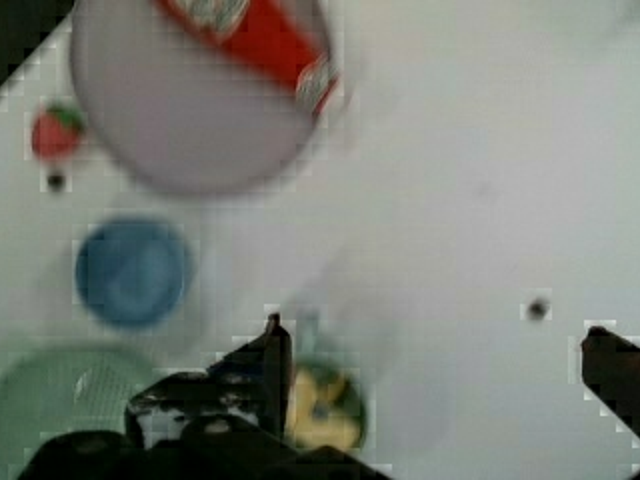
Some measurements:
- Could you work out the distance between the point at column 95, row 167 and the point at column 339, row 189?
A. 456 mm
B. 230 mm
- B
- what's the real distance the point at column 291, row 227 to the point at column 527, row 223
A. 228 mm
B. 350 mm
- A
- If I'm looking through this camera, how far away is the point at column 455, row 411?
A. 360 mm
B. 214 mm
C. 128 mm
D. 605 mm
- D
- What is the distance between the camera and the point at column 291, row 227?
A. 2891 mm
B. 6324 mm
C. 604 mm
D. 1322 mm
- C
